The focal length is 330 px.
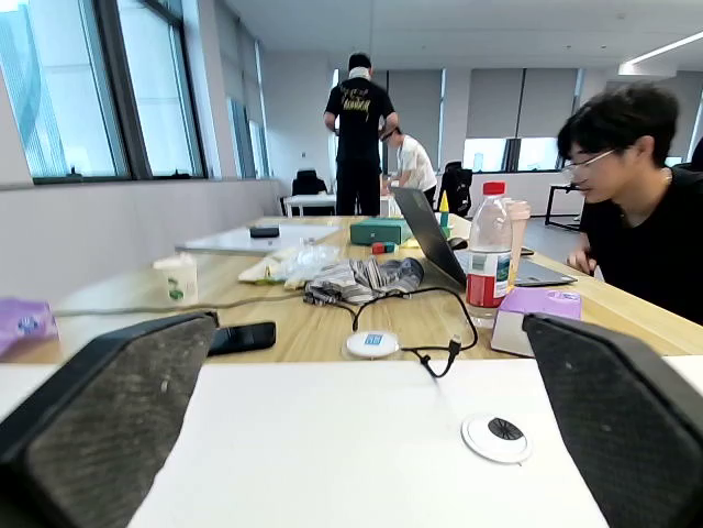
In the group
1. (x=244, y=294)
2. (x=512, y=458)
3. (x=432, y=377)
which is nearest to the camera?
(x=512, y=458)

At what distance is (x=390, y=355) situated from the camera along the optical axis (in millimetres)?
448

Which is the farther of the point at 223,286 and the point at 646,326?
the point at 223,286

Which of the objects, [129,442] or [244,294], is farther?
[244,294]

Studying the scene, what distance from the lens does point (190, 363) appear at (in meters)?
0.084

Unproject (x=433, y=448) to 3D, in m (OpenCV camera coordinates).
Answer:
(0.063, 0.140, 0.295)

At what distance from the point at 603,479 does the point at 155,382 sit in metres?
0.094

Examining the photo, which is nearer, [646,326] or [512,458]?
[512,458]

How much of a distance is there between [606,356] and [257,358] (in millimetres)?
443

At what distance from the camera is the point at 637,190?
0.824 metres

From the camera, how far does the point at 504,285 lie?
53.7 cm

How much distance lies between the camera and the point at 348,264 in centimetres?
77.0

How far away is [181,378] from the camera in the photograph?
8.1cm

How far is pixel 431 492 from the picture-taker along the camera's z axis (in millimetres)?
256

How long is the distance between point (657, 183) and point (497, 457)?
899 millimetres

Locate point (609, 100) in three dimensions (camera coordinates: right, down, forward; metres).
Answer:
(0.573, -0.438, 0.768)

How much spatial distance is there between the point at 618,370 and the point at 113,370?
0.304 ft

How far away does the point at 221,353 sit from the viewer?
0.470 metres

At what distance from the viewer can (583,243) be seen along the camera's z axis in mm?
1049

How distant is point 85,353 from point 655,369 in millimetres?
103

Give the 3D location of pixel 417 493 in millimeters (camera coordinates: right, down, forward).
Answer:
(43, 156, 255)

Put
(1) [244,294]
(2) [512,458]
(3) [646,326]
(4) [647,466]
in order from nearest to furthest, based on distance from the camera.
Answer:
1. (4) [647,466]
2. (2) [512,458]
3. (3) [646,326]
4. (1) [244,294]

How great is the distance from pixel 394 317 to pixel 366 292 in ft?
0.365
